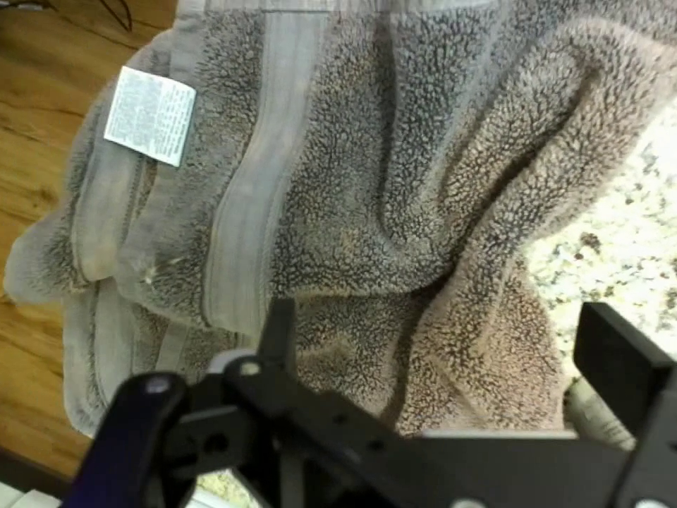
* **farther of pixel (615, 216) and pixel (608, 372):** Pixel (615, 216)
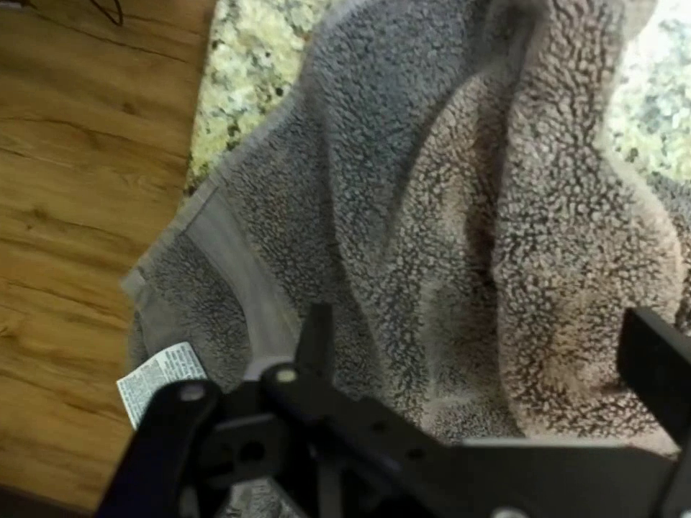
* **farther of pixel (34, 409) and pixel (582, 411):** Pixel (34, 409)
